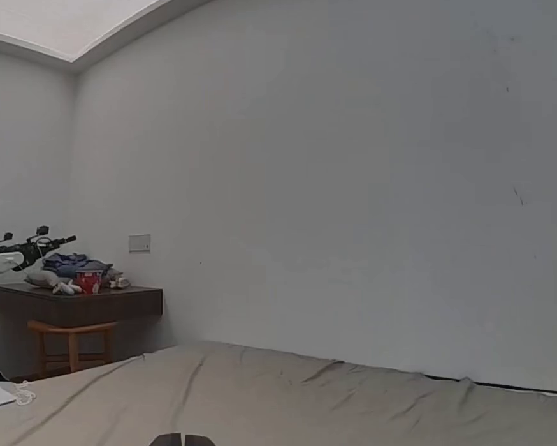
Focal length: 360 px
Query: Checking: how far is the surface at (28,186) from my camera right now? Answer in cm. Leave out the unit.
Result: 198
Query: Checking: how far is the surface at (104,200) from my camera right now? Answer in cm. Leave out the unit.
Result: 206
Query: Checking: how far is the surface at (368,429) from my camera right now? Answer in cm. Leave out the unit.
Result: 78
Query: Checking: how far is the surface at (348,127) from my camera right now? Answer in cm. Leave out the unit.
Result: 144
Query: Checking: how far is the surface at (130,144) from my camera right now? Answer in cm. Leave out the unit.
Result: 200
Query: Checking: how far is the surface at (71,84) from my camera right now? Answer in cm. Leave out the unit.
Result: 232
